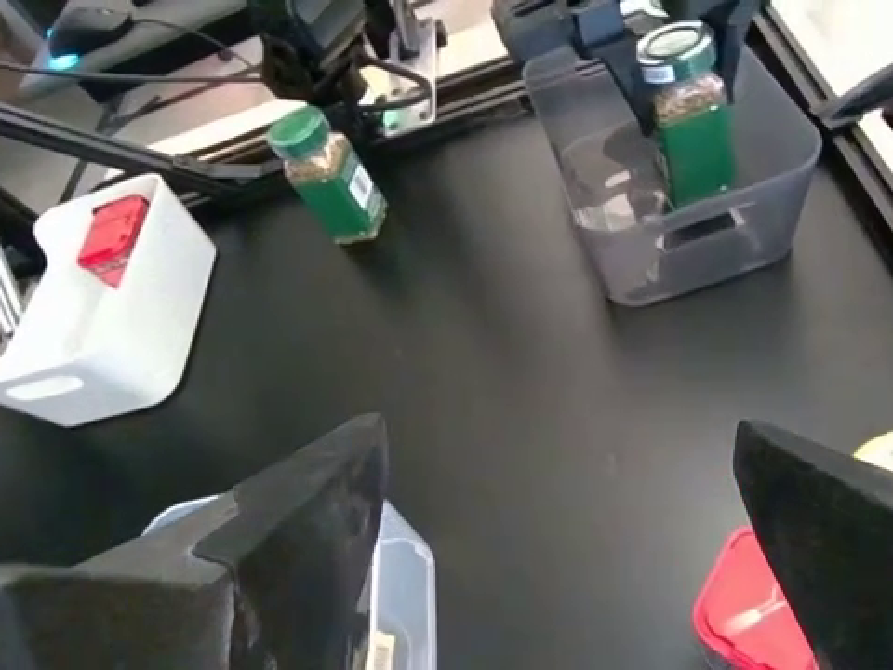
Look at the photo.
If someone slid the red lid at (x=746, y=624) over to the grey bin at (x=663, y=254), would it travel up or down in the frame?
Up
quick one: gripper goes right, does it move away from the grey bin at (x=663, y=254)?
No
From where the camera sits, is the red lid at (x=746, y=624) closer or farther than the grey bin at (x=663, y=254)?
Closer
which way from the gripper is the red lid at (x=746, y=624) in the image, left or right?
Right
